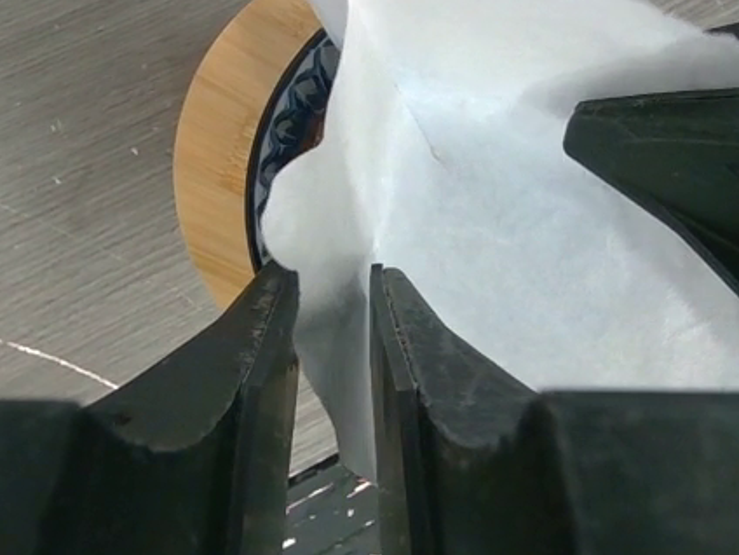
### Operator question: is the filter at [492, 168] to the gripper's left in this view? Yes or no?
no

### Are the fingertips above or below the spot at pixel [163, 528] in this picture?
above

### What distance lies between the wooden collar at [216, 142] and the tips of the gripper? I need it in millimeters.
approx. 63 millimeters

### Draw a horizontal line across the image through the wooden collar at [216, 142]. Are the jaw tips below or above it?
below

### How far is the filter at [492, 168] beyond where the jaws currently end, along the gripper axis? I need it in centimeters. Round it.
approx. 2 centimeters

